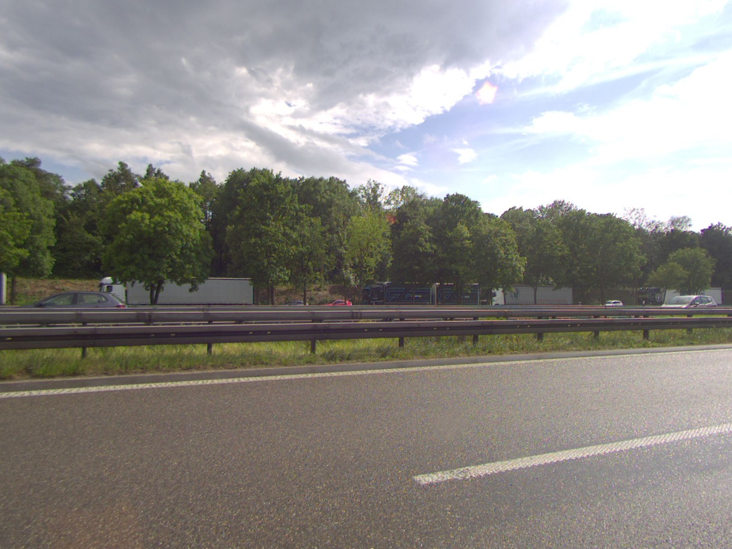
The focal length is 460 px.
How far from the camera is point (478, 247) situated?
153 ft

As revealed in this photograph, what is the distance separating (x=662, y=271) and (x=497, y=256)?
949 inches

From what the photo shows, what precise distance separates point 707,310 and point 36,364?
19356 millimetres

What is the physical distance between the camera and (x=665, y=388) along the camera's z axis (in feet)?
22.6

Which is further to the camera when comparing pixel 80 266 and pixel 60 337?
pixel 80 266

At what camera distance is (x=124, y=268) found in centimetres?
3132

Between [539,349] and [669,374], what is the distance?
2947 millimetres

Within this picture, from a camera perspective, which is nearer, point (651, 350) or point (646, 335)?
point (651, 350)

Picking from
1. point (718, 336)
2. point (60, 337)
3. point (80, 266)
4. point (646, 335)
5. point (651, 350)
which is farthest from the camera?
point (80, 266)

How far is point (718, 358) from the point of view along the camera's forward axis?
9.78 metres

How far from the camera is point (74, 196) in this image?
69.7 meters

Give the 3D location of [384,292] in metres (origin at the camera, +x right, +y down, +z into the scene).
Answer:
(2.48, 2.43, 64.36)

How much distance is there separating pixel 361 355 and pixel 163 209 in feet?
89.8

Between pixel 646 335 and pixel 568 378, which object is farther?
pixel 646 335

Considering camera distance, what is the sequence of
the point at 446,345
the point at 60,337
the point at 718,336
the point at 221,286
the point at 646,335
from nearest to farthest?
1. the point at 60,337
2. the point at 446,345
3. the point at 646,335
4. the point at 718,336
5. the point at 221,286

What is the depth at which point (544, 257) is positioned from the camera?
56748mm

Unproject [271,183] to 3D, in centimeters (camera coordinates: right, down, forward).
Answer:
(-811, -752, 3941)

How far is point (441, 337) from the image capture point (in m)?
10.9

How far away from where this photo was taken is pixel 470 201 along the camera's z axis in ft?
169

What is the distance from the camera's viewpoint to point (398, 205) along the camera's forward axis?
79459mm

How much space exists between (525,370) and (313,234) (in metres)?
39.3

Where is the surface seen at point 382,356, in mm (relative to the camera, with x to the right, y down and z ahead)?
(305, 1516, 8967)

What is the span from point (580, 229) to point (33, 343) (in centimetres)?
6114
